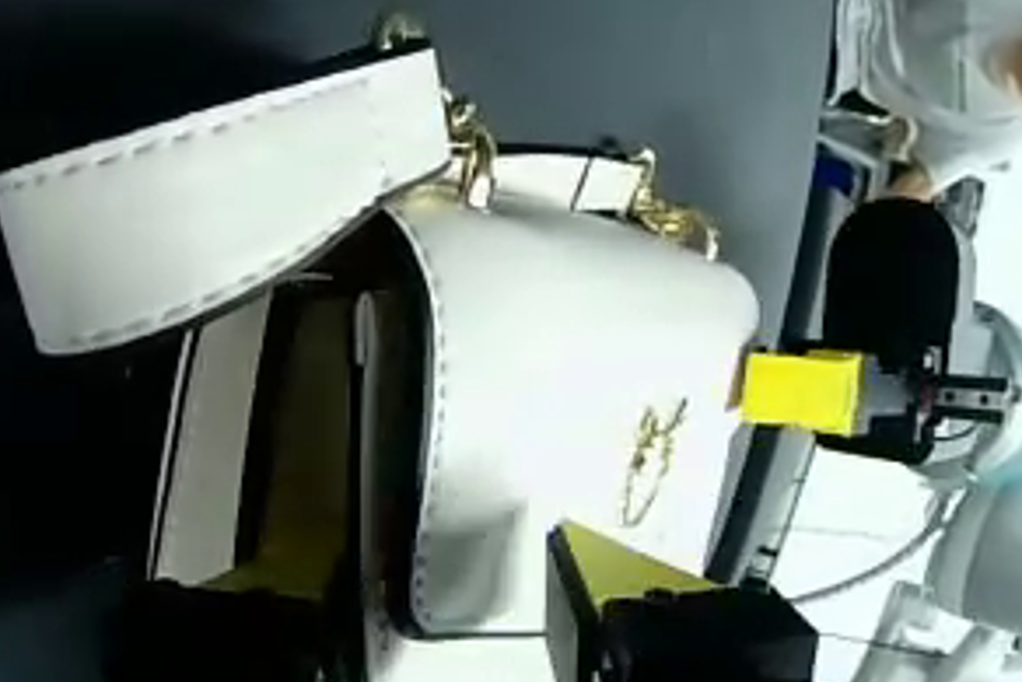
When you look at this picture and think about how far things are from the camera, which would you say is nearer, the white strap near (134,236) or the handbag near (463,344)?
It's the white strap.
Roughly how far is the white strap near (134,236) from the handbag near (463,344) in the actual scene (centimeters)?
My estimate is 5.2 cm.
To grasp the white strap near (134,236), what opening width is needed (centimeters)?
The white strap near (134,236): about 1.7 cm.
